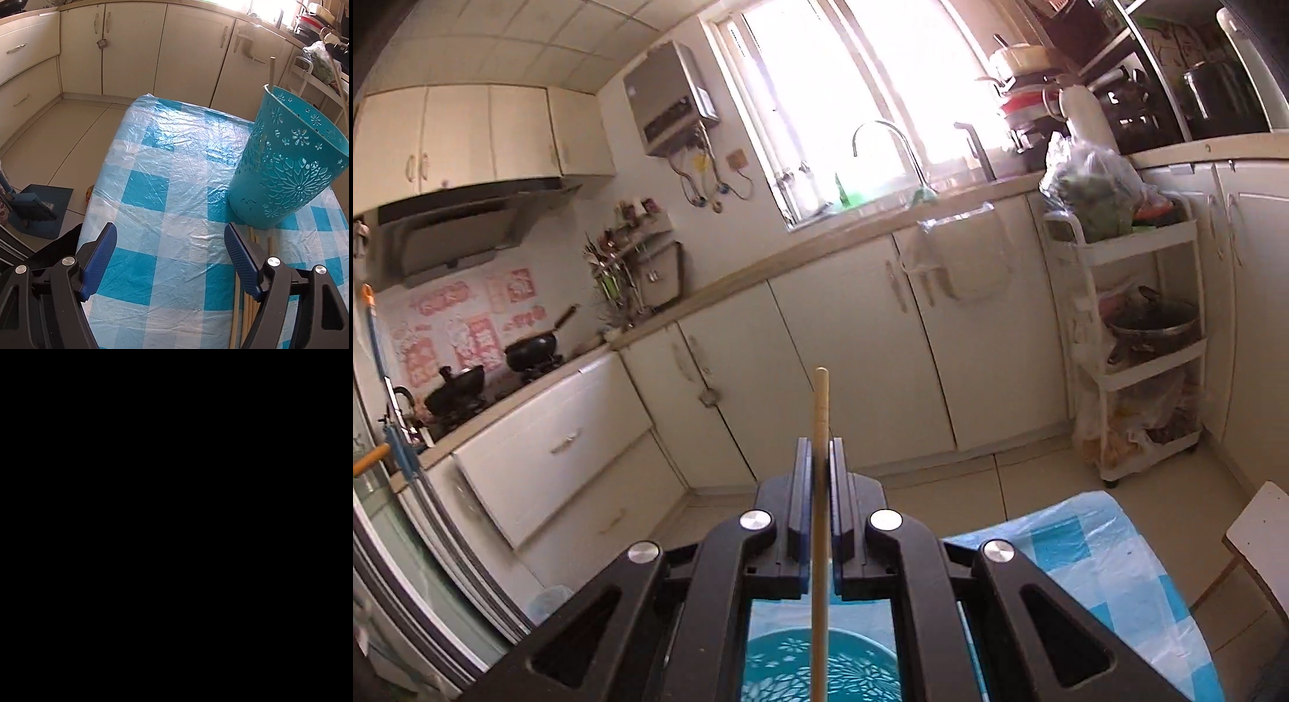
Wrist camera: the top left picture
[INFO] the teal perforated holder at (287, 161) depth (centimetres): 14.0
[INFO] the checked table at (159, 170) camera depth (centimetres): 25.8
[INFO] farther from lens, the spot at pixel (227, 274) or the blue dustpan at (31, 208): blue dustpan at (31, 208)
[INFO] depth of the spot at pixel (198, 257) (centimetres): 18.4
[INFO] the spot at pixel (305, 125) depth (centimetres): 11.1
